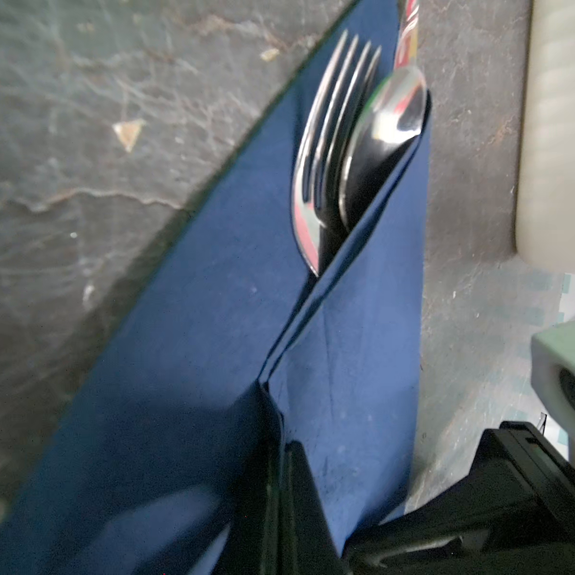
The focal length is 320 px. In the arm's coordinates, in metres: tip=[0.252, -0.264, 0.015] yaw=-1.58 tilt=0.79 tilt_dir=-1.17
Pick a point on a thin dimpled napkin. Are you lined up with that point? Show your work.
Thin dimpled napkin: pixel (211, 349)
Going straight down, the gripper lands at: (263, 453)
Gap right in the image ≈ -0.018 m
Gap up in the image ≈ 0.038 m
Image right, in the arm's axes = (cos(yaw), sin(yaw)) = (cos(-1.58), sin(-1.58)) = (-0.009, -1.000)
Image up, in the arm's axes = (-sin(yaw), cos(yaw)) = (1.000, -0.009)
Move = gap right * image right + gap up * image up = -0.018 * (-0.009, -1.000) + 0.038 * (1.000, -0.009) = (0.038, 0.018) m
New position = tip + move = (0.252, -0.264) + (0.038, 0.018) = (0.290, -0.246) m
Length of the move = sqrt(0.038^2 + 0.018^2) = 0.042 m
Lined up (within 0.02 m)? 0.042 >= 0.02, so no
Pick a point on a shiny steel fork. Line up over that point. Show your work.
Shiny steel fork: pixel (330, 125)
Going straight down, the gripper lands at: (263, 453)
Gap right in the image ≈ 0.021 m
Gap up in the image ≈ 0.090 m
Image right, in the arm's axes = (cos(yaw), sin(yaw)) = (cos(-1.58), sin(-1.58)) = (-0.009, -1.000)
Image up, in the arm's axes = (-sin(yaw), cos(yaw)) = (1.000, -0.009)
Move = gap right * image right + gap up * image up = 0.021 * (-0.009, -1.000) + 0.090 * (1.000, -0.009) = (0.090, -0.022) m
New position = tip + move = (0.252, -0.264) + (0.090, -0.022) = (0.342, -0.286) m
Length of the move = sqrt(0.090^2 + (-0.022)^2) = 0.093 m
Lined up to begin with (within 0.02 m)? 0.093 >= 0.02, so no
